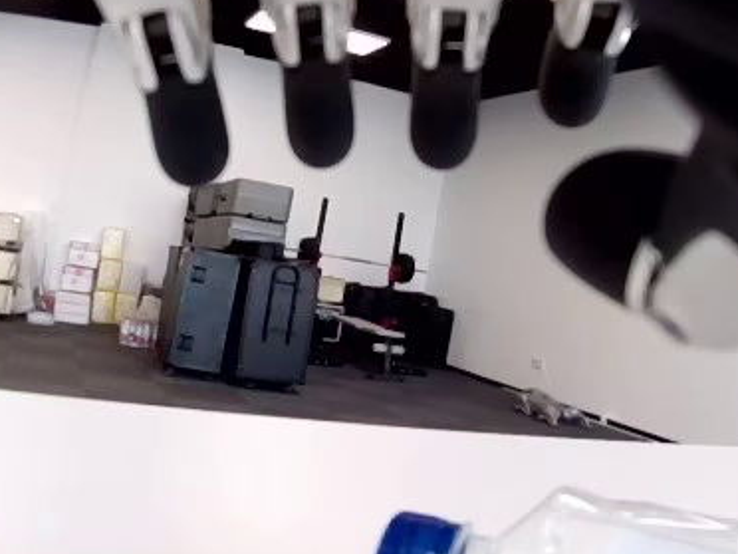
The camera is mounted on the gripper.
How far back from the lens is the spot at x=211, y=316 in cm?
437.8 centimeters
The spot at x=391, y=497 vs the spot at x=245, y=419: is the first one farther from the camera? (Y/N)
N
How far does the camera sit from the spot at x=280, y=459 in cm?
41.3 centimeters
Compute the norm of the vector from the spot at x=211, y=316 to the spot at x=221, y=306. Measure in cm.
7.5 centimeters
